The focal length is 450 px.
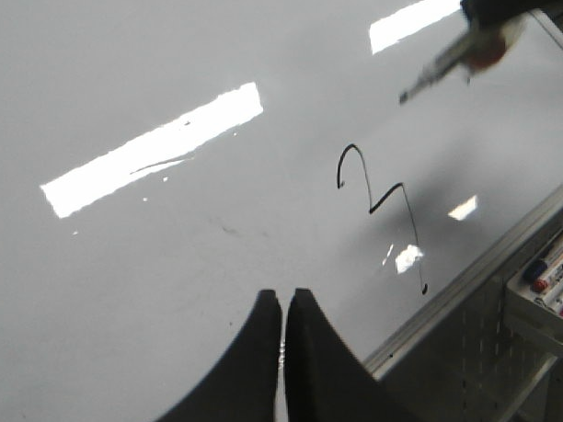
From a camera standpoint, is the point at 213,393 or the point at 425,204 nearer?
the point at 213,393

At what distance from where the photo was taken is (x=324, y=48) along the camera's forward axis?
0.447 metres

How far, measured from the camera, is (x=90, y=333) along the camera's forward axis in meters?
0.314

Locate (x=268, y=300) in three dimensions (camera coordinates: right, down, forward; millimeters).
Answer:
(-3, 21, 107)

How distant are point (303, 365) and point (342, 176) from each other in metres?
0.334

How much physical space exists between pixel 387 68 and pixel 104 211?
12.09 inches

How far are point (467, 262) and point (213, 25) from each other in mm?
320

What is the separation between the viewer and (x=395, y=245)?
0.399 m

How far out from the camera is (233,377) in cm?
7.5

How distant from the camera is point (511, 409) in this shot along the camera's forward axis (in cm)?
75.9

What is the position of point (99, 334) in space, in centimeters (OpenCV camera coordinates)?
(-12.3, 8.3, 31.5)

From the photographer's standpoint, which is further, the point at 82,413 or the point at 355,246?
the point at 355,246

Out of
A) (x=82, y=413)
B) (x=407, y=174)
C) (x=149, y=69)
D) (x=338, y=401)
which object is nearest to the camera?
(x=338, y=401)

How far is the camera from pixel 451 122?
0.462 metres

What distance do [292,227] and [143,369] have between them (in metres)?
0.153

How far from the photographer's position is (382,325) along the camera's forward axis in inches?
14.59

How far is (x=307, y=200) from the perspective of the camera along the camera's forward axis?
39.0 cm

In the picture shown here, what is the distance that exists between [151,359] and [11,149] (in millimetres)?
184

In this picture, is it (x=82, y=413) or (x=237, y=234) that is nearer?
(x=82, y=413)

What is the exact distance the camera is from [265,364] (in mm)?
79

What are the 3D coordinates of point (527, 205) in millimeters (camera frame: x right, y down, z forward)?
(246, -6, 456)

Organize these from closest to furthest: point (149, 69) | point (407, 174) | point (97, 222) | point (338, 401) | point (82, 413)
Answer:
1. point (338, 401)
2. point (82, 413)
3. point (97, 222)
4. point (149, 69)
5. point (407, 174)

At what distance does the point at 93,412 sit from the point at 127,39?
0.292m
